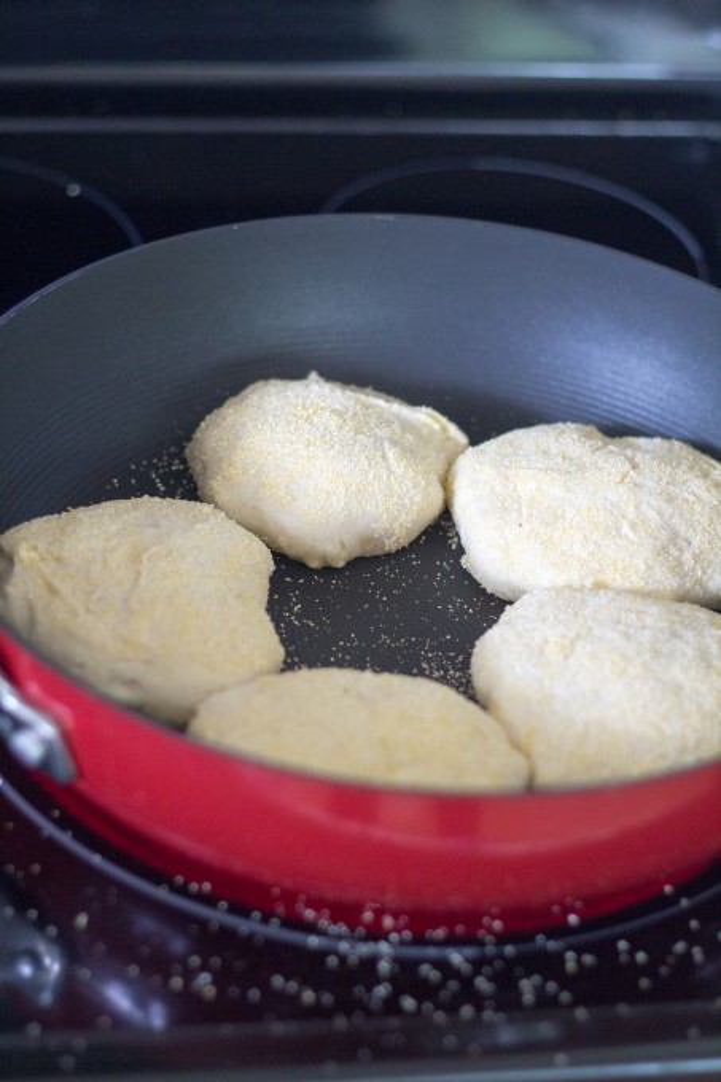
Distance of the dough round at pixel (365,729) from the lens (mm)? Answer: The depth is 479 millimetres.
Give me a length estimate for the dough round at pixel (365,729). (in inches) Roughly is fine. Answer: Approximately 4 inches.
